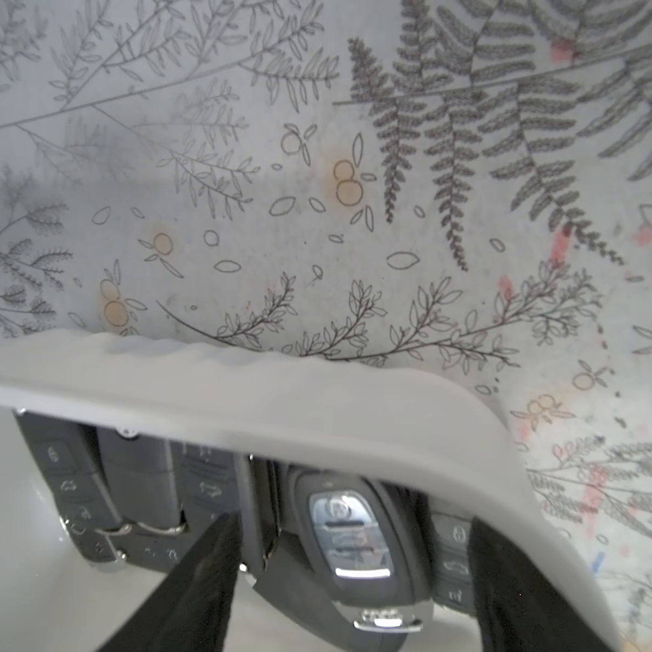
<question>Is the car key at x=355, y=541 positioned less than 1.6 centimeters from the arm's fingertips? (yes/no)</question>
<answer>No</answer>
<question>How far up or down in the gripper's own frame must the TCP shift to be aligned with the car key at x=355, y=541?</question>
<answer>Down: 2.8 centimeters</answer>
